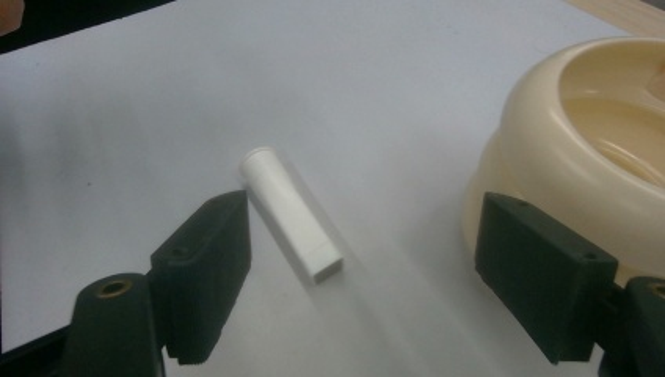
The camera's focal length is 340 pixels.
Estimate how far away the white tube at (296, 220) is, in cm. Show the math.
Physical span ≈ 8.9 cm
Opposite edges: (251, 153), (332, 273)
Span in pixels = √((332 − 251)² + (273 − 153)²) = 145 px
Depth = focal length × physical span ÷ span in pixels = 340 × 8.9 ÷ 145 = 20.9 cm
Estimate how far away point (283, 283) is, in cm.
19.4
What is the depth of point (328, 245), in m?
0.182
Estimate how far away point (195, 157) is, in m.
0.251
